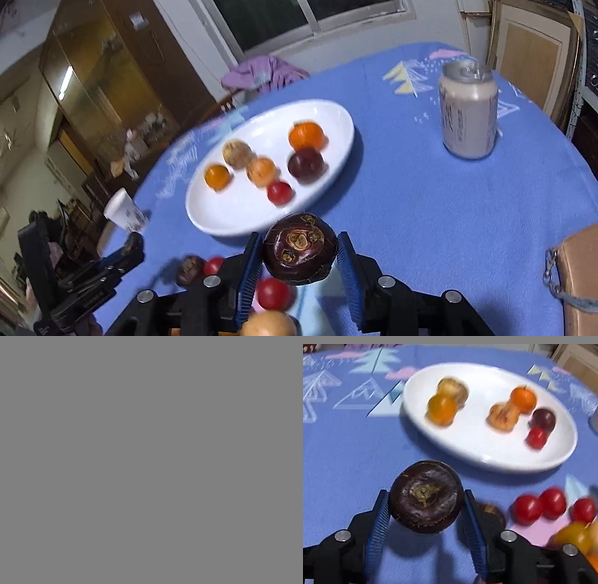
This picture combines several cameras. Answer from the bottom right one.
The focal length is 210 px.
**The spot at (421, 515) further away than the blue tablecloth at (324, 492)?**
No.

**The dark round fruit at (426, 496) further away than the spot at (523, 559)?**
Yes.

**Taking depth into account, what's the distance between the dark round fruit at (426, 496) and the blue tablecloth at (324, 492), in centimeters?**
Roughly 13.6 cm.

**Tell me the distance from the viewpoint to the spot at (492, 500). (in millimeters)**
Roughly 217 mm.

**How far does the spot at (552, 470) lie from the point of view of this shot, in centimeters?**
Roughly 26.1 cm.

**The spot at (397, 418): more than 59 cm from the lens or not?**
No.

